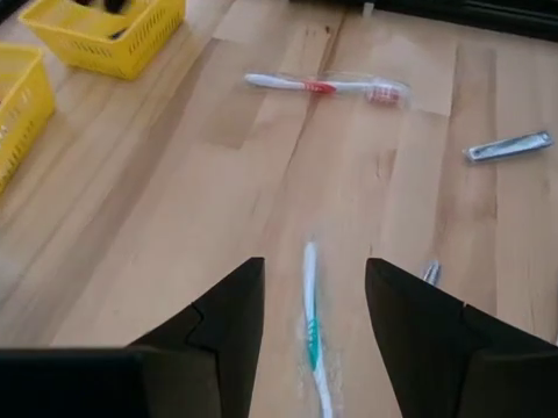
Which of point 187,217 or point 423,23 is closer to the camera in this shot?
point 187,217

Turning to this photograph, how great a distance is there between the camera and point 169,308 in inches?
10.72

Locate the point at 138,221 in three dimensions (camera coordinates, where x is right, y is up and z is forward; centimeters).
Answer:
(-11.5, -1.0, 31.0)

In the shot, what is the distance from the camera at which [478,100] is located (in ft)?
1.278

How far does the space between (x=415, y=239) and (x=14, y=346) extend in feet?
0.998

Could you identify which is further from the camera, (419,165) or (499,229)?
(419,165)

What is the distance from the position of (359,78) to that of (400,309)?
0.368m

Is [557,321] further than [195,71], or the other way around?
[195,71]

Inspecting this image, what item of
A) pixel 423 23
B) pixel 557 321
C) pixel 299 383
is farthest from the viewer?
pixel 423 23

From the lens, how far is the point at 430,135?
0.363 metres

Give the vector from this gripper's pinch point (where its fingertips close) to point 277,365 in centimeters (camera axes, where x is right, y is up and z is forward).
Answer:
(-1.3, -8.5, 14.3)

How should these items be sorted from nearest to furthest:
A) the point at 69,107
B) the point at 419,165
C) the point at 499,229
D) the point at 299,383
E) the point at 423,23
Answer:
the point at 299,383 → the point at 499,229 → the point at 419,165 → the point at 69,107 → the point at 423,23

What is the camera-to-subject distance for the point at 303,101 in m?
0.386

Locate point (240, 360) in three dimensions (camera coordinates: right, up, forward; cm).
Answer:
(-0.8, -3.1, 7.6)

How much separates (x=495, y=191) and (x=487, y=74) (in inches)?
6.30

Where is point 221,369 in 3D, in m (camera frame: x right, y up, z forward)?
(-0.010, -0.027, 0.063)

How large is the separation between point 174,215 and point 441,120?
0.272 m

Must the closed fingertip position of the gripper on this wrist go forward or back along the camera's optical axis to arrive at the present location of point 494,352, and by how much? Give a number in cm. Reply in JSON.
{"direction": "back", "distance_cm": 5.4}

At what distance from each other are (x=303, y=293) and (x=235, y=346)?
213 mm

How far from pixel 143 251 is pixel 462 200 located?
0.884ft

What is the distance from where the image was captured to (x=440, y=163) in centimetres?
34.5

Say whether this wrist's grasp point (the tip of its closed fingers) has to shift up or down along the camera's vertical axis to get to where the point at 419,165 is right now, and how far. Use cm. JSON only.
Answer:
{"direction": "up", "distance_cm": 6.0}

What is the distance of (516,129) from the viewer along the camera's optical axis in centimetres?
36.8

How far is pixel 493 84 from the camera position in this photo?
403 mm

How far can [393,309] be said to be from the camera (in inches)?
3.33

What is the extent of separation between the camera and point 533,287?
0.926ft

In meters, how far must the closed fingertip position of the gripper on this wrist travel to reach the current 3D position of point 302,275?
0.180
